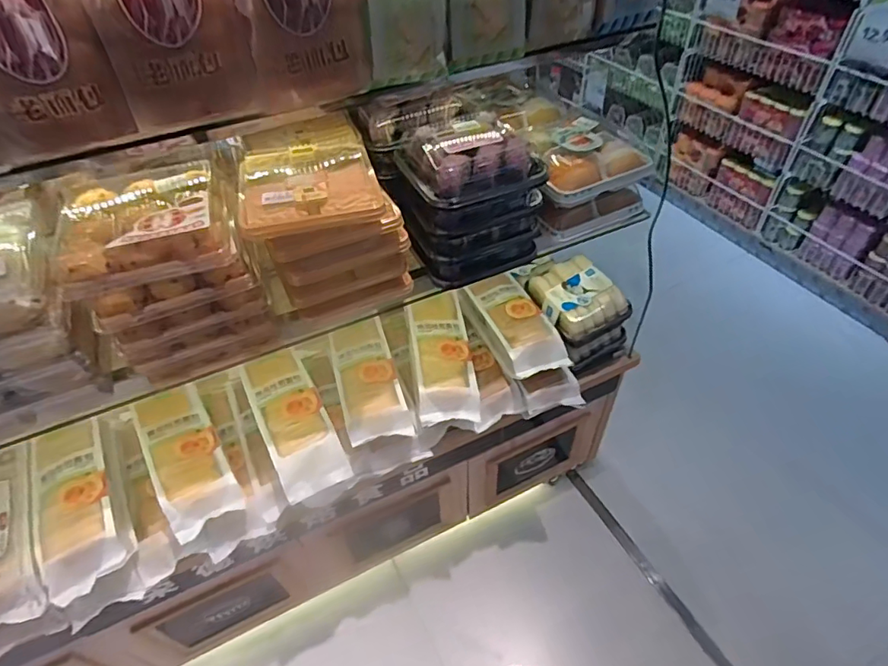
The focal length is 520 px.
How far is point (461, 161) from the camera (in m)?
0.763
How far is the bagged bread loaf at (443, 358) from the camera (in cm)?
106.0
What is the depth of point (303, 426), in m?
0.919
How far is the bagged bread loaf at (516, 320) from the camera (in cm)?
111.3
